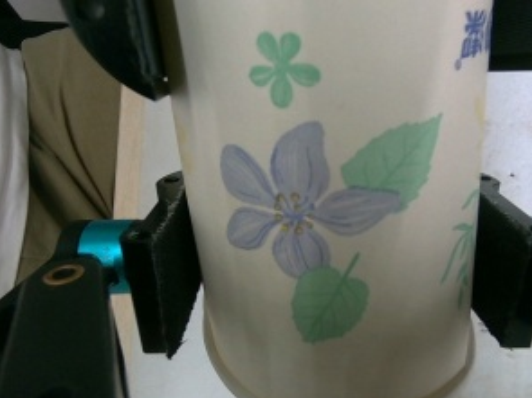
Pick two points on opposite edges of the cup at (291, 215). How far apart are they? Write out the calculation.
True span ≈ 5.8 cm
Endpoints: (192, 215), (475, 215)
Apparent span = 475 − 192 = 283 px
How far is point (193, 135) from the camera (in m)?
0.073
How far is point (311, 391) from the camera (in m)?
0.081
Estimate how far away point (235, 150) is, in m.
0.067
